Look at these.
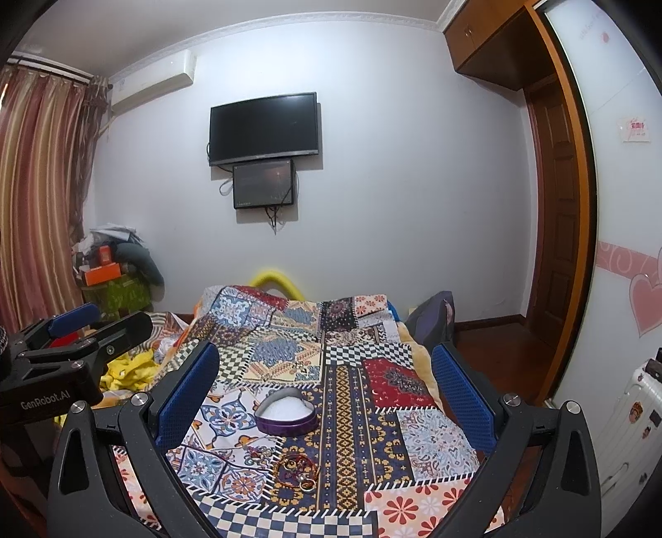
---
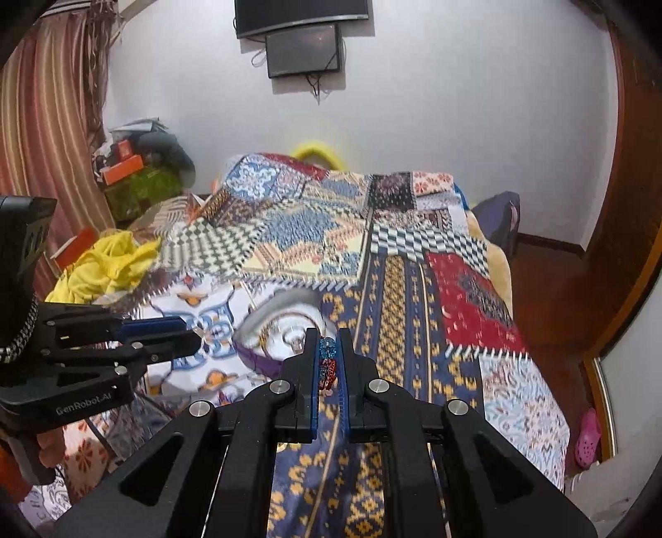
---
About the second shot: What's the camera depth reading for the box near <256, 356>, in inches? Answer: 8.2 in
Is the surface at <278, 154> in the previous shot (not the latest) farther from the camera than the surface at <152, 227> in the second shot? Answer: Yes
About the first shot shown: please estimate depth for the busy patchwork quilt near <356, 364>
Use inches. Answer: 21.9 in
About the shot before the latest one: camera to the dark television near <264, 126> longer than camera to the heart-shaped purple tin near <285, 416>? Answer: Yes
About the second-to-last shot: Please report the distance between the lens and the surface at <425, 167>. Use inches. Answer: 59.4 in
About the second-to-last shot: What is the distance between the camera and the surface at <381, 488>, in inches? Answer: 9.0 in
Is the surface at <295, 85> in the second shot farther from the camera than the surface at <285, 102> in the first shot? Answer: No
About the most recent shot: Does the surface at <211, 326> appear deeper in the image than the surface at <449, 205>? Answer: No
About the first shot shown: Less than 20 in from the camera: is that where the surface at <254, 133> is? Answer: No
